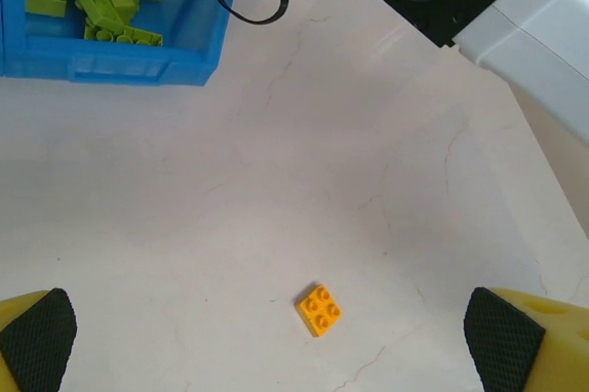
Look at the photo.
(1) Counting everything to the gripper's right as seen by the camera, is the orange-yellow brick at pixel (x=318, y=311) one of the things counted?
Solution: yes
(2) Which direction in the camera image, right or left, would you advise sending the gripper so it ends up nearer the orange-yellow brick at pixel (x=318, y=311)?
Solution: right
